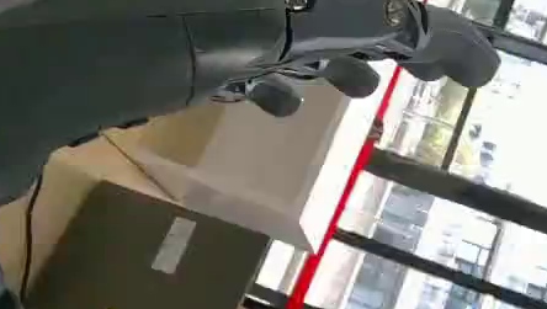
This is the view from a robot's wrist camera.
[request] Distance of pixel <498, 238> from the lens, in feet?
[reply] 8.4 ft
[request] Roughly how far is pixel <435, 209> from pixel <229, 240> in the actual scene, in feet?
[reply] 7.7 ft
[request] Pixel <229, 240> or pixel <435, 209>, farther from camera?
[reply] Pixel <435, 209>
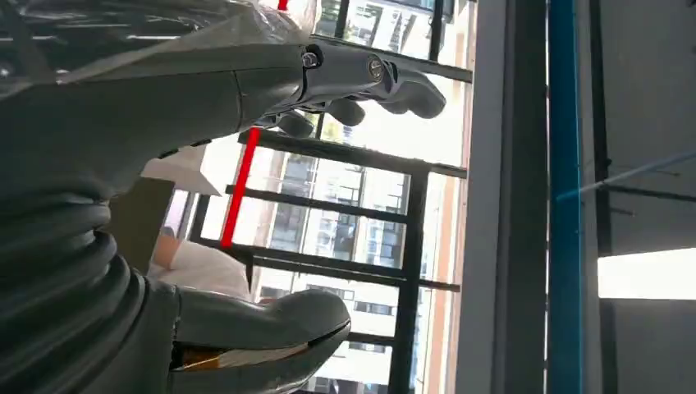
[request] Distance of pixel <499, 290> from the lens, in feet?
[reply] 8.3 ft
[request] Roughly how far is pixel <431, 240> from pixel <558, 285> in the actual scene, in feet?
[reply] 4.2 ft
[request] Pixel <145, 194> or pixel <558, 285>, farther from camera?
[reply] Pixel <558, 285>
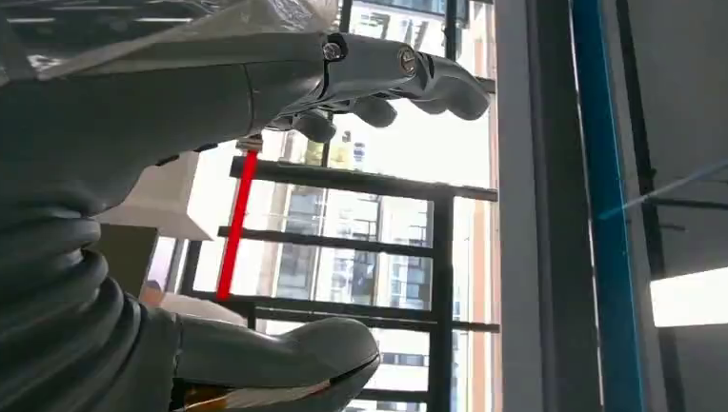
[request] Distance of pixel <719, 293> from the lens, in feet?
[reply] 3.9 ft
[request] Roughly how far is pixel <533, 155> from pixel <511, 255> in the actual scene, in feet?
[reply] 2.4 ft
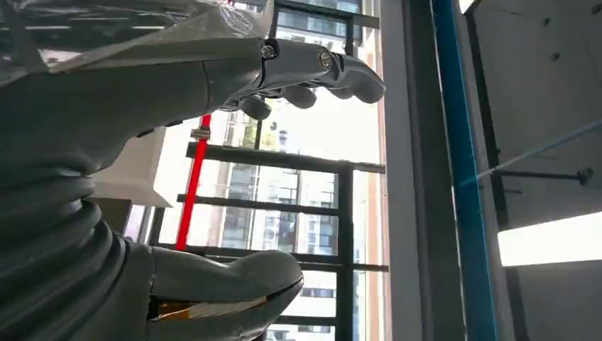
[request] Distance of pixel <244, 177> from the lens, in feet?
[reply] 9.2 ft
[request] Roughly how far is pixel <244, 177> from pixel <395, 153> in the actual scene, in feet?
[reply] 4.7 ft
